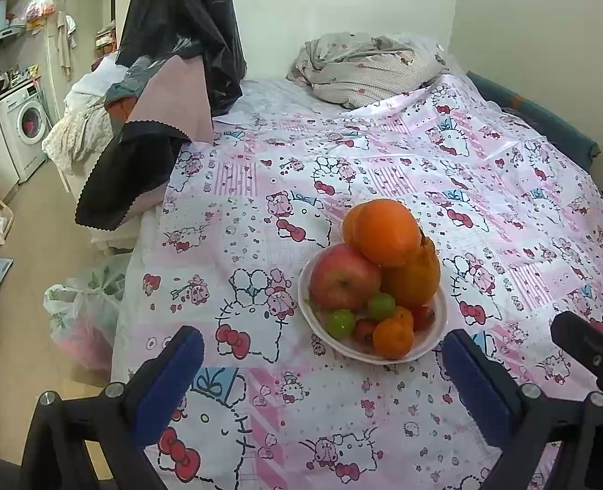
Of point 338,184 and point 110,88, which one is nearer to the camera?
point 110,88

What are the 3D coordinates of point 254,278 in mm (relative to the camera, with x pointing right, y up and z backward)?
(-64, -45, -376)

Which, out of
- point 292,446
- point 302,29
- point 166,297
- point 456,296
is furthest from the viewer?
point 302,29

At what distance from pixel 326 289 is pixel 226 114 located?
2.306 ft

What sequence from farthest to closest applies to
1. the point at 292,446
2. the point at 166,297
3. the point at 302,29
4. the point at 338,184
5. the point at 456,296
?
the point at 302,29 > the point at 338,184 > the point at 456,296 > the point at 166,297 > the point at 292,446

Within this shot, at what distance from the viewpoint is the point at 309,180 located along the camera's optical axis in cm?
56.7

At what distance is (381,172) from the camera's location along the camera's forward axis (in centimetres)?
60.6

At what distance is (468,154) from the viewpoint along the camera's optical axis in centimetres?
70.7

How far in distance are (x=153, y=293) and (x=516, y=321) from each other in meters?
0.527

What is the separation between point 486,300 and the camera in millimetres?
363

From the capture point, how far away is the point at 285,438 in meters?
0.226

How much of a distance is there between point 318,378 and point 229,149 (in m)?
0.520

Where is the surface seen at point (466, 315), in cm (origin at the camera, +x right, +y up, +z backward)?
(23.7, -10.2, -34.9)

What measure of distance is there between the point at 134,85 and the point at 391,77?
2.563ft

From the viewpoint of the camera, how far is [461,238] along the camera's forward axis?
0.456m

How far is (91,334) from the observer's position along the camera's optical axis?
1.805ft

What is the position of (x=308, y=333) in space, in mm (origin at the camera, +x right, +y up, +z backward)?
(7, -104, -321)

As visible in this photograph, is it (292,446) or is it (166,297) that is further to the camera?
(166,297)

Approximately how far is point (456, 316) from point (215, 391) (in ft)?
1.069

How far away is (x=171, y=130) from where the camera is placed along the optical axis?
445 millimetres

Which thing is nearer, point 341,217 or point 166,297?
point 166,297

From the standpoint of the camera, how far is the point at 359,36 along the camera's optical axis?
1078 millimetres

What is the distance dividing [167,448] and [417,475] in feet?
0.819
